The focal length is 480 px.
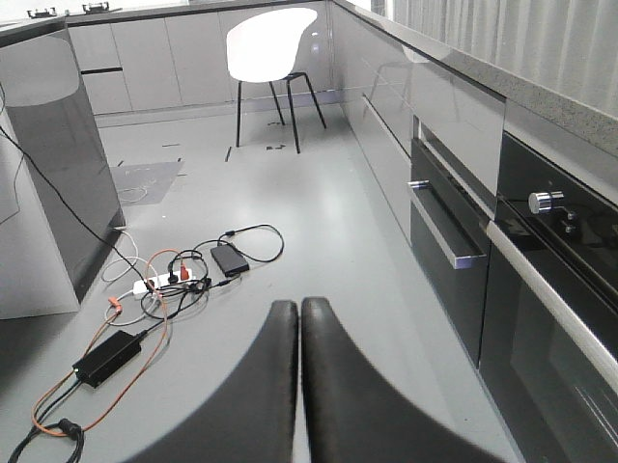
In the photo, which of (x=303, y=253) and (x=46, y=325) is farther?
(x=303, y=253)

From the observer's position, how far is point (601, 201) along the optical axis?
0.578 meters

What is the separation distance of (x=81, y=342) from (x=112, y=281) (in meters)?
0.336

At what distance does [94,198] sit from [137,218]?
39.5 centimetres

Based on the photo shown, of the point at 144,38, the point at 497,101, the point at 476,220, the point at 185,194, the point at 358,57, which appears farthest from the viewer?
the point at 144,38

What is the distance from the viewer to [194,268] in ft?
6.071

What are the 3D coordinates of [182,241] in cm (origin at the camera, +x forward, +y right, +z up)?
(204.7, -49.4, -12.7)

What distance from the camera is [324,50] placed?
11.698 ft

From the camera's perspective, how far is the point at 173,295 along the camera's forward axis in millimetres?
1681

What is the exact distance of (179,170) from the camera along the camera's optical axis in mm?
2818

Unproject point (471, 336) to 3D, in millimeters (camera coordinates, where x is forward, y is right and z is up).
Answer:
(1178, 428, -305)

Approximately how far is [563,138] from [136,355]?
1271 millimetres

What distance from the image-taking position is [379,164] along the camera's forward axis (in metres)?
2.195

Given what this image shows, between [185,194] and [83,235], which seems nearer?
[83,235]

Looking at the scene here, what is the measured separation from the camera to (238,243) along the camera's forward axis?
6.553 feet

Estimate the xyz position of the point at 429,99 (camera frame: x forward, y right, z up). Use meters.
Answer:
(1.231, 0.339, 0.289)

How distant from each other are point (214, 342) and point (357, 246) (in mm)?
707

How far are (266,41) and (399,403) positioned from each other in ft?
9.463

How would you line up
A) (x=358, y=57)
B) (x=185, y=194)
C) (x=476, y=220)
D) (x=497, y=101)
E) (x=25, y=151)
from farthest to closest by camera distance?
1. (x=185, y=194)
2. (x=358, y=57)
3. (x=25, y=151)
4. (x=476, y=220)
5. (x=497, y=101)

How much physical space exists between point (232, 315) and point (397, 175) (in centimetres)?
80.0

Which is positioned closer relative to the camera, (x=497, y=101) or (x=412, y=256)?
(x=497, y=101)

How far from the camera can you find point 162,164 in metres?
2.932

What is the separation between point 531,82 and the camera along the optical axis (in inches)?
26.15
